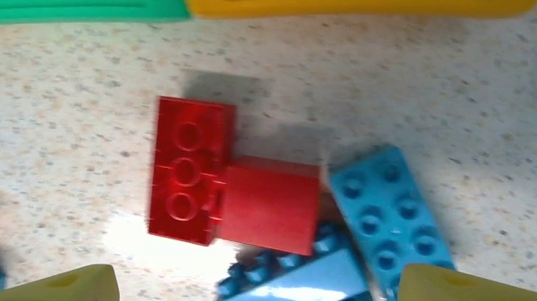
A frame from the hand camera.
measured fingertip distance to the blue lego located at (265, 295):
0.058 m.
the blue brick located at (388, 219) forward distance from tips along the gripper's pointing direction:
0.048 m.
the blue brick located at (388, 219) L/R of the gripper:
Right.
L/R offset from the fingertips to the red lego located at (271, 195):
Right by 0.006 m.
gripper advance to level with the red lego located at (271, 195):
0.049 m.
